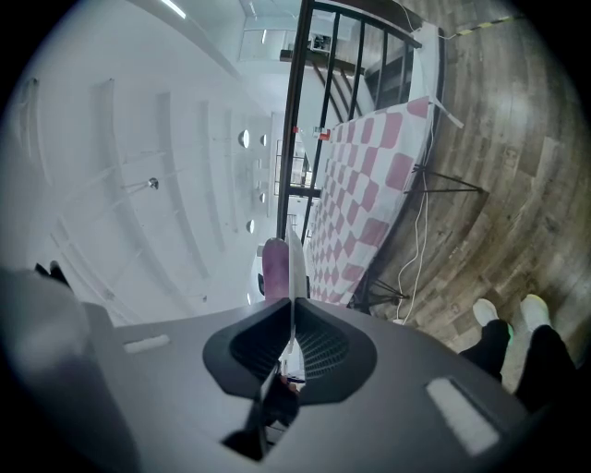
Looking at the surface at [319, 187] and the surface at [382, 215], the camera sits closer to the surface at [382, 215].
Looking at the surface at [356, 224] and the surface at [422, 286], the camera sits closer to the surface at [356, 224].
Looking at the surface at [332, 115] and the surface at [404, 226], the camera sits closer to the surface at [404, 226].
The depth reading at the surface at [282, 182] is 949 millimeters.
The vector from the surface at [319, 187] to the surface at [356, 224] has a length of 663 millimeters.
